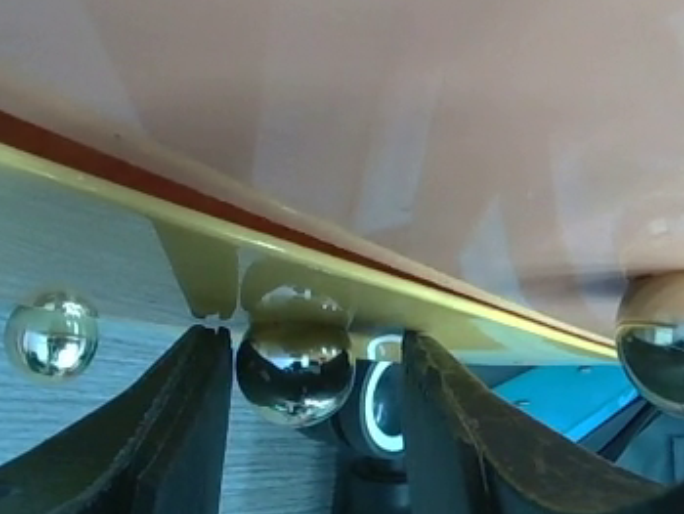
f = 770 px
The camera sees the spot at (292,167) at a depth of 7.6 centimetres.
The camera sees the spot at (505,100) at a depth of 6.5 centimetres.
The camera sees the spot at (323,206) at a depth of 8.5 centimetres.
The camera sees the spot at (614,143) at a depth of 7.1 centimetres.
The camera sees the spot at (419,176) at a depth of 7.8 centimetres.
